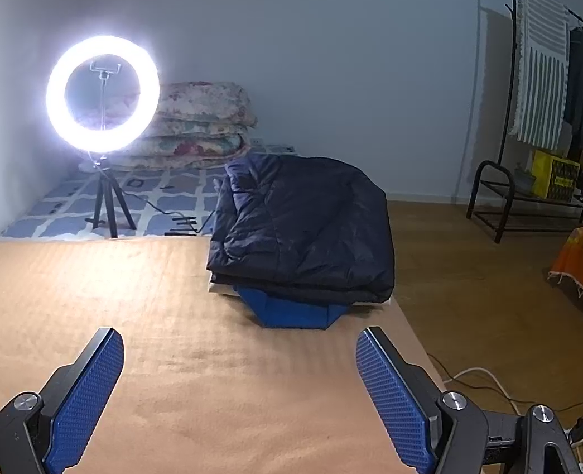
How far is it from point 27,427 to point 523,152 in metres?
2.50

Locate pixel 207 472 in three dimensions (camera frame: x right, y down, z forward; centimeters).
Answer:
(-8.2, 25.8, 30.6)

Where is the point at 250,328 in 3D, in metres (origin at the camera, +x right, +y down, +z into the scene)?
(-0.062, 0.143, 0.526)

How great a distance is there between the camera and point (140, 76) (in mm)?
635

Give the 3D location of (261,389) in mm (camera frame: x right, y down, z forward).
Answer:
(-34, 201, 421)

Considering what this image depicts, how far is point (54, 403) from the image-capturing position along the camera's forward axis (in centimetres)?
6.2

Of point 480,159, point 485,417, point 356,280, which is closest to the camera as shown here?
point 485,417

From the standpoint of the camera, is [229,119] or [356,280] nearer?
[356,280]

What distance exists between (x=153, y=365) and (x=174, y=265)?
266mm

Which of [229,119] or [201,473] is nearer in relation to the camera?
[201,473]

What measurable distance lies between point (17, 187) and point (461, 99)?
2283 mm

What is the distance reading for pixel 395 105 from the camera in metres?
1.78

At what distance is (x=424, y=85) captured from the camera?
68.97 inches

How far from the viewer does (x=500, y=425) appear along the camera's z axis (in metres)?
0.07

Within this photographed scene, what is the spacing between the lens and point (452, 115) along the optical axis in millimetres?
1873

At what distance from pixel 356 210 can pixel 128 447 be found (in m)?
0.50

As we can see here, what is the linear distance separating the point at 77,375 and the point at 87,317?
0.51 metres

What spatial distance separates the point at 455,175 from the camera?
2.07 meters

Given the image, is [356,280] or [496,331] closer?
[356,280]

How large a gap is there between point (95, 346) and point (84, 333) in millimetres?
470

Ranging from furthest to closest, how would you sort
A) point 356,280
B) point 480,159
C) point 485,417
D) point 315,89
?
1. point 480,159
2. point 315,89
3. point 356,280
4. point 485,417

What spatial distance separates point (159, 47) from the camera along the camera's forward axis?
1398mm

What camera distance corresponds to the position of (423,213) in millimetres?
1876
